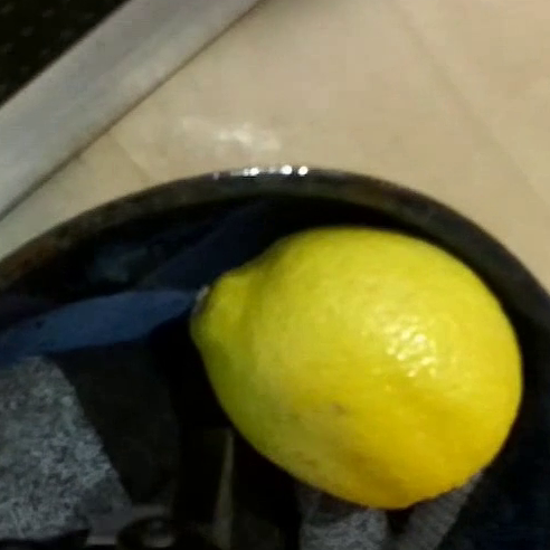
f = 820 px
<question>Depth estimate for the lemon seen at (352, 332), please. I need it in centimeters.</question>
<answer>Around 16.8cm.</answer>
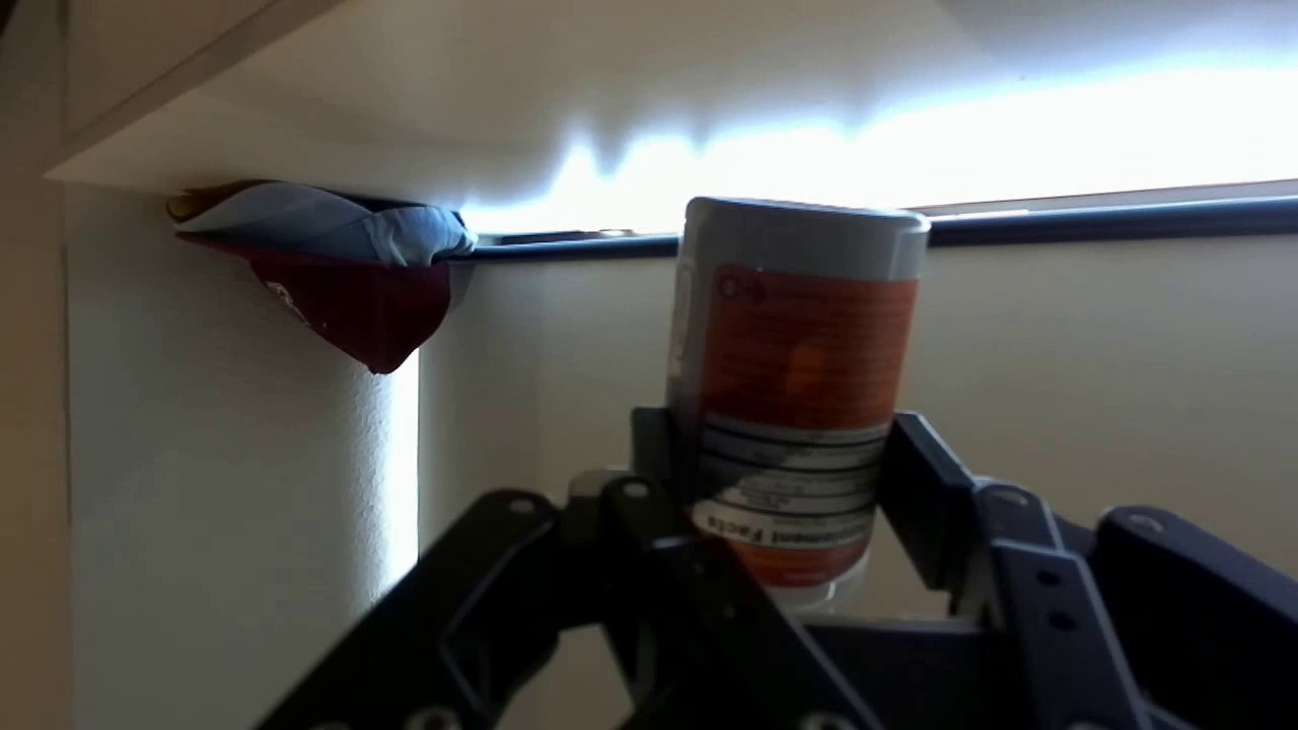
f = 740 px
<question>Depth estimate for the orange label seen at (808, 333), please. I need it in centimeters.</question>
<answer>Around 13.8cm.</answer>
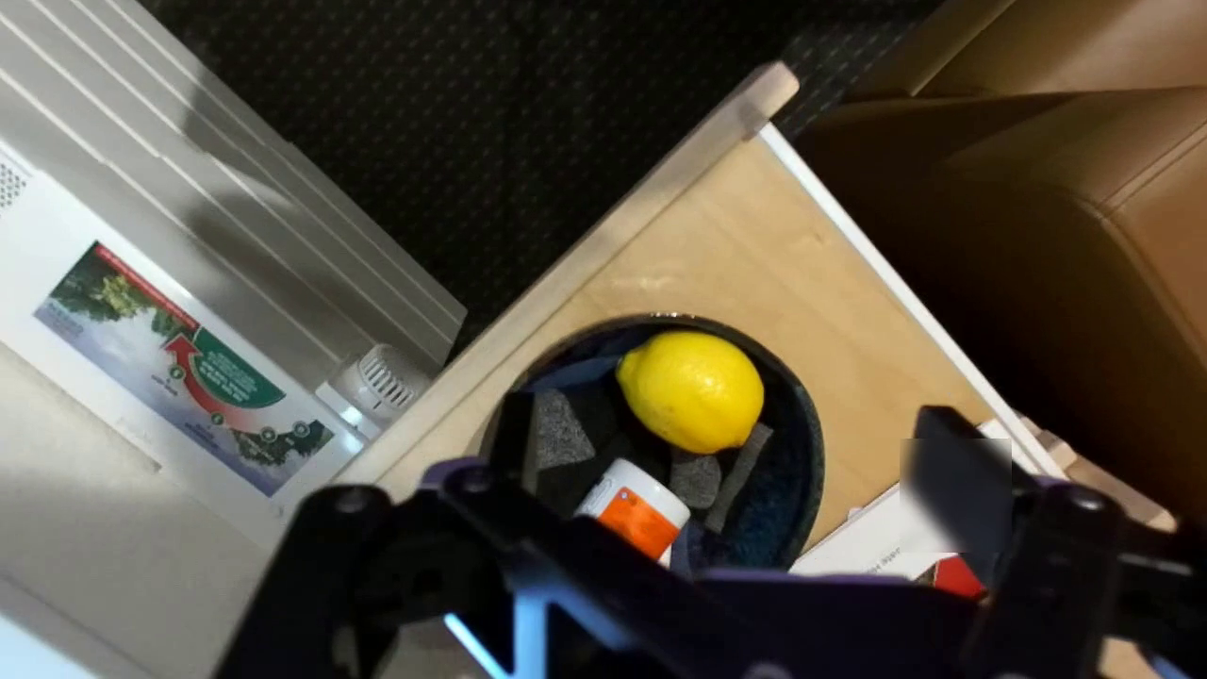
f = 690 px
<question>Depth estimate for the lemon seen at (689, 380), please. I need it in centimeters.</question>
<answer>Around 34.3cm.</answer>
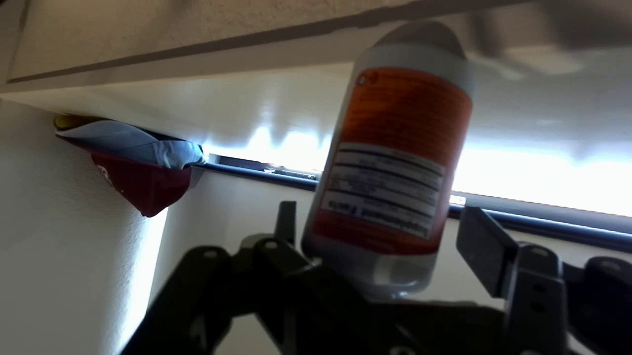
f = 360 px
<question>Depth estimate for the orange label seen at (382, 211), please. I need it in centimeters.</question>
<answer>Around 13.0cm.</answer>
